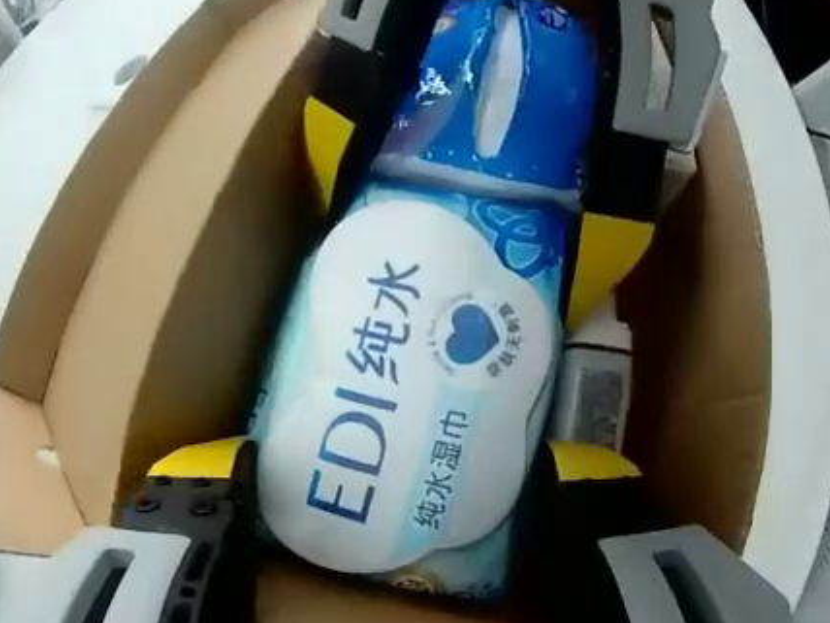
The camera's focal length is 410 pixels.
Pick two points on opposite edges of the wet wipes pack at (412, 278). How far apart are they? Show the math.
True size ~ 7.2 cm
Opposite edges: (314, 253), (556, 316)
Size in the image = sqrt((556 - 314)**2 + (316 - 253)**2) = 250 px
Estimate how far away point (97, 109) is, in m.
0.277
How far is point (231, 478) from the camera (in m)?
0.083
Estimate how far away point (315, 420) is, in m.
0.101
